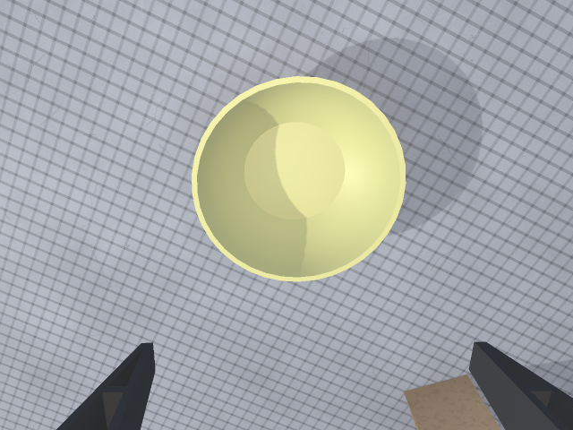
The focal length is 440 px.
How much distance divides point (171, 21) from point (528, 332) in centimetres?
31.3

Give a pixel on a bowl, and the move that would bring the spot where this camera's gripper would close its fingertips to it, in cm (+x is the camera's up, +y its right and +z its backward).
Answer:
[298,178], offset (6.3, 0.0, -14.7)

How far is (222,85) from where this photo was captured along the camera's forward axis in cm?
25.7

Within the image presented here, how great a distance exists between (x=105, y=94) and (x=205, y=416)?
0.823ft

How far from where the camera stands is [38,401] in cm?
33.4

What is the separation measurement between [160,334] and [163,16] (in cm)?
21.3

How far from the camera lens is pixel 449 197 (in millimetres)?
287

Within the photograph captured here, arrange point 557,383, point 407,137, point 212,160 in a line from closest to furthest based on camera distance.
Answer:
1. point 212,160
2. point 407,137
3. point 557,383

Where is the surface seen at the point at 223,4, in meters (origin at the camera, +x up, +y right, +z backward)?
(0.116, -0.035, -0.242)

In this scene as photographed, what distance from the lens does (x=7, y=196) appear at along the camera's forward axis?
275 millimetres

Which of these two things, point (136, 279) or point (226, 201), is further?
point (136, 279)

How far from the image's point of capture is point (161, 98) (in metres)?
0.26

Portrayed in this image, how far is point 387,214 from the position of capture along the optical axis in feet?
0.84

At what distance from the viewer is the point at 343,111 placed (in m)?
0.25

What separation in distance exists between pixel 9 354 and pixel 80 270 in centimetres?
9.7

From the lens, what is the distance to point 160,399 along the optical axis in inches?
13.26

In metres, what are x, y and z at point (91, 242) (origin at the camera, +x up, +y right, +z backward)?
(-0.018, -0.132, -0.288)

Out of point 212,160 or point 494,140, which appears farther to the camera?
point 494,140
